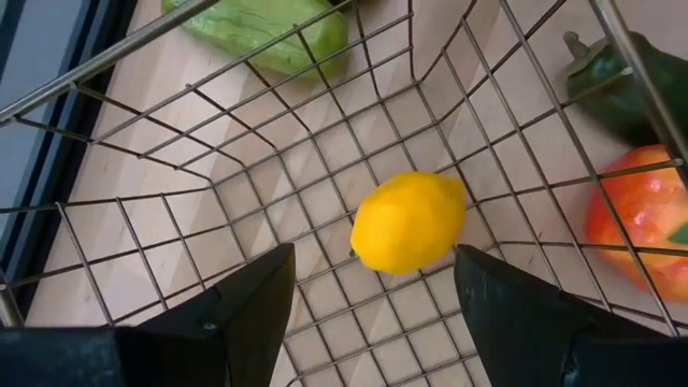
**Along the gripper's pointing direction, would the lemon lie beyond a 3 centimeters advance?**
Yes

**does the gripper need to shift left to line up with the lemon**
No

